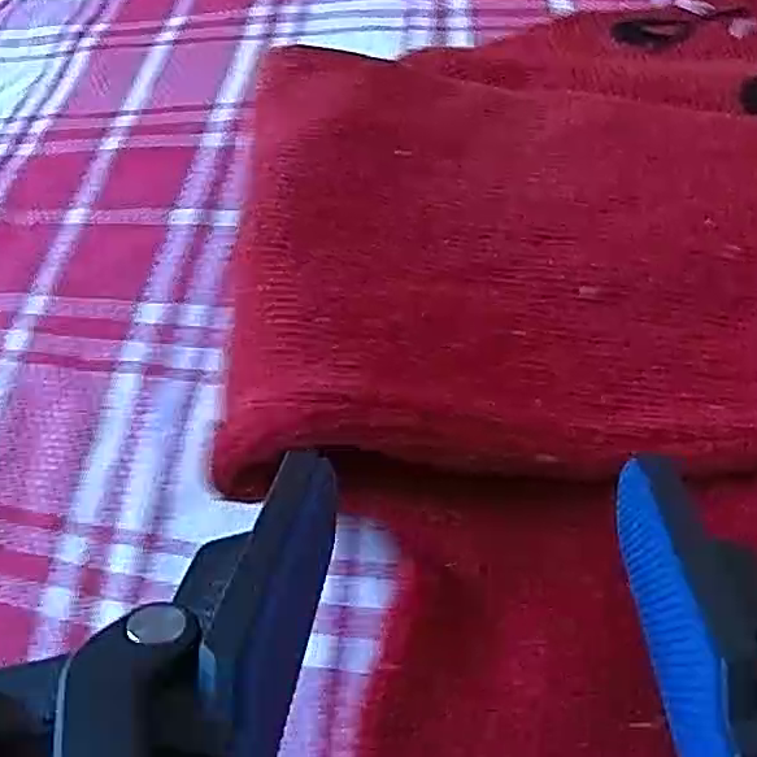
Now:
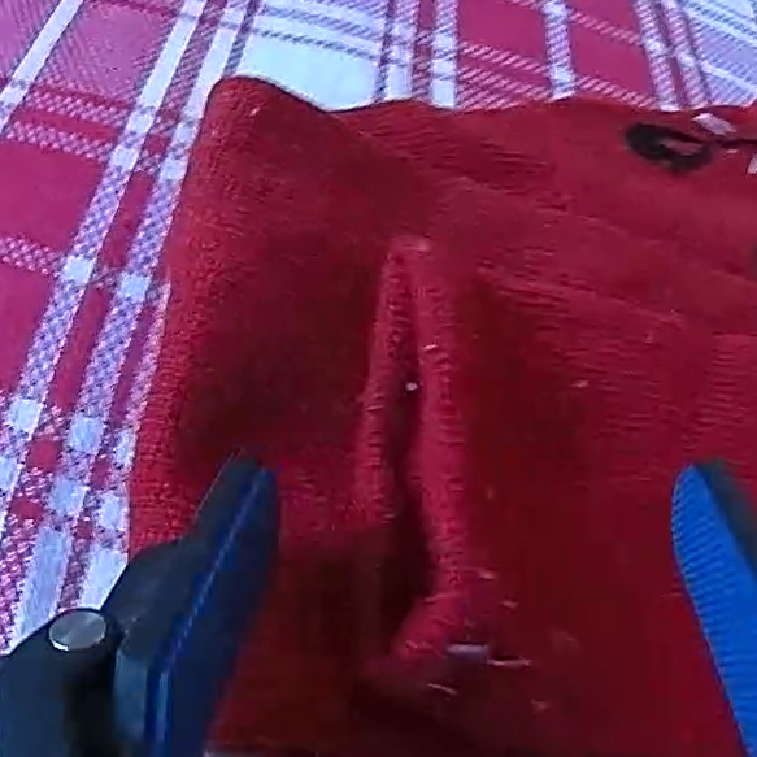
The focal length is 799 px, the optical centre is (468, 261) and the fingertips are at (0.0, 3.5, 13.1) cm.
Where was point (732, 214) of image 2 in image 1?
[714, 70]
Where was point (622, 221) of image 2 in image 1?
[608, 91]
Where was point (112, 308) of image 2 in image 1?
[209, 234]
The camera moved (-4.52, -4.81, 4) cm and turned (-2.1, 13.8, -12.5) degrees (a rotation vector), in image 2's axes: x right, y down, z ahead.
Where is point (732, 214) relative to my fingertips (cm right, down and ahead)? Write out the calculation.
In image 1: (714, 70)
Lens distortion: significant, but it mostly cancels in the depth
Without the rotation = (714, 70) rotated by (2.1, -13.8, 12.5) degrees = (553, 84)
Disparity in x = 553 - 732 = -179 px
Pixels from centre = 553 - 468 = 85 px
Depth = (focal length · move right - pixels from centre · move ahead) / disparity = (799 · (-4.52) - 85 · 4) / (-179) = (-3611.48 - 340) / (-179) = -3951.48 / (-179) = 22.1 cm
Right of the camera ≈ 7.6 cm
Down from the camera ≈ -1.3 cm
Offset = (right, down, depth) - fingertips = (7.6, -1.3, 22.1) - (0.0, 3.5, 13.1) = (7.6, -4.8, 9.0) cm
Between the fingers? no
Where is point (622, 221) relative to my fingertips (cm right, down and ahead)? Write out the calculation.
In image 1: (608, 91)
Lens distortion: small
Without the rotation = (608, 91) rotated by (2.1, -13.8, 12.5) degrees = (452, 77)
Disparity in x = 452 - 622 = -170 px
Pixels from centre = 452 - 468 = -16 px
Depth = (focal length · move right - pixels from centre · move ahead) / disparity = (799 · (-4.52) - (-16) · 4) / (-170) = (-3611.48 - (-64)) / (-170) = -3547.48 / (-170) = 20.9 cm
Right of the camera = (x - centre x) · depth / focal length = (622 - 468) · 20.9 / 799 = 4.0 cm
Down from the camera = (y - centre y) · depth / focal length = (221 - 261) · 20.9 / 799 = -1.0 cm
Offset = (right, down, depth) - fingertips = (4.0, -1.0, 20.9) - (0.0, 3.5, 13.1) = (4.0, -4.5, 7.8) cm
Between the fingers? no
